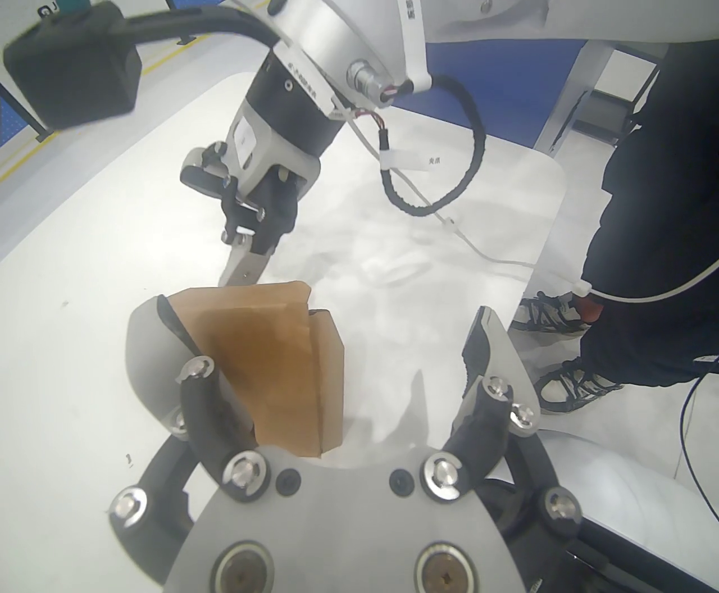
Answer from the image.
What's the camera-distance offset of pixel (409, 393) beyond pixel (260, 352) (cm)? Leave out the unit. 9.5
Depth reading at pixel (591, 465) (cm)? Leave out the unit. 44.0
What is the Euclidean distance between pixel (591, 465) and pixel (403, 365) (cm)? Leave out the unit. 50.2
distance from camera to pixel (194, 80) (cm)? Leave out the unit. 192.6
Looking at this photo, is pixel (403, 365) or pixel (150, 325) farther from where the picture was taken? pixel (403, 365)
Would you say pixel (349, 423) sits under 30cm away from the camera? yep
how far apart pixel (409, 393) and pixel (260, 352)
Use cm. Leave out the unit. 14.1
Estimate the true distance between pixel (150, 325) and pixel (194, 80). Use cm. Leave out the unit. 270.5
